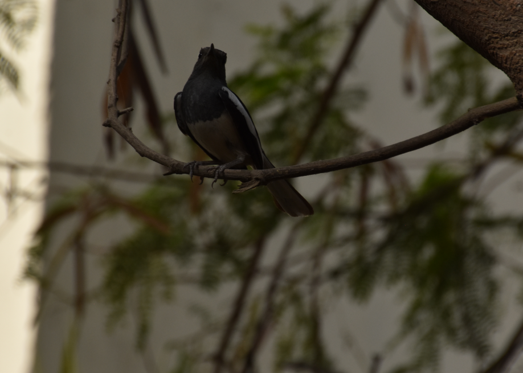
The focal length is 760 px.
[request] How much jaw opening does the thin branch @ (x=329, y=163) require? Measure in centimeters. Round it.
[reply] 1
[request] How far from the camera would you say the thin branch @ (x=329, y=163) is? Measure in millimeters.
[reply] 620
